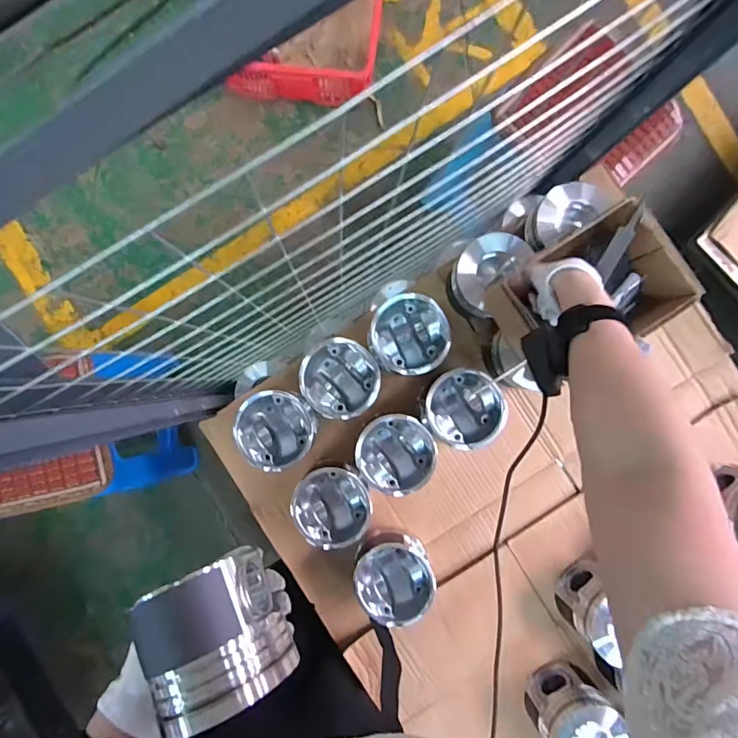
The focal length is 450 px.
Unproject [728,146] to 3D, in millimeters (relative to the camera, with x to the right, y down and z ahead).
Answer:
(1002, -623, 1362)

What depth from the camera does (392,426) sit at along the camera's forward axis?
68.4 centimetres

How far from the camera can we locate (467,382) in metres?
0.69

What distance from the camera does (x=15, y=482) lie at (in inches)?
32.32

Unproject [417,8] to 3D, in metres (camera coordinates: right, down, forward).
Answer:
(0.134, -1.056, 1.368)

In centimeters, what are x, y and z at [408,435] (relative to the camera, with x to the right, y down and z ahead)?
(5.4, 9.6, 65.6)

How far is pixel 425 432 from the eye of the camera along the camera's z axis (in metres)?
0.65

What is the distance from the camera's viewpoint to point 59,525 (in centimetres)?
126.1

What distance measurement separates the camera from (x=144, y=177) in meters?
1.30

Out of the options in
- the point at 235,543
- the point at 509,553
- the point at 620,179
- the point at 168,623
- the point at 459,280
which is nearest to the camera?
the point at 168,623

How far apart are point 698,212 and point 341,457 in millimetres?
1395

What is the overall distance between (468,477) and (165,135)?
49.91 inches

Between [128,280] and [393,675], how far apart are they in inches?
50.42

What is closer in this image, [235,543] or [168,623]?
[168,623]

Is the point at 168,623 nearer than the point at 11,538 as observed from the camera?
Yes

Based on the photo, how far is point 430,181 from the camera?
3.695 ft

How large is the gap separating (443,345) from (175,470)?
2.994ft

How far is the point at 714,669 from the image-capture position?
21.7 centimetres

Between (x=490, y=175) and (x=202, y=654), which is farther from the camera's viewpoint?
(x=490, y=175)

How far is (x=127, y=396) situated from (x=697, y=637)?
509 millimetres

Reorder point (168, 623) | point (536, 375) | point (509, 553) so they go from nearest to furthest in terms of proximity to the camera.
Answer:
point (168, 623)
point (536, 375)
point (509, 553)

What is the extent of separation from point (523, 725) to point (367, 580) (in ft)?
1.10

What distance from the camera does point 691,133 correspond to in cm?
140.2
